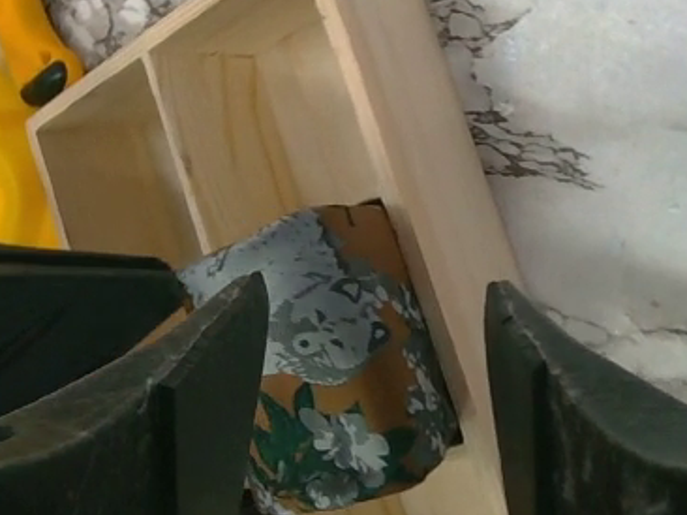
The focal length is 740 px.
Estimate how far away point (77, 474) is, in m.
0.063
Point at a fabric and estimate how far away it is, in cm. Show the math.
Pixel: (355, 420)
Edge pixels: (277, 222), (369, 498)
Size in the image = √((369 − 277)² + (498 − 222)²) = 291 px
Real size ≈ 6.8 cm
Distance from the camera = focal length × real size / size in the image = 740 × 6.8 / 291 = 17.3 cm
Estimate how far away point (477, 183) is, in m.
0.232
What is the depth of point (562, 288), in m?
0.235
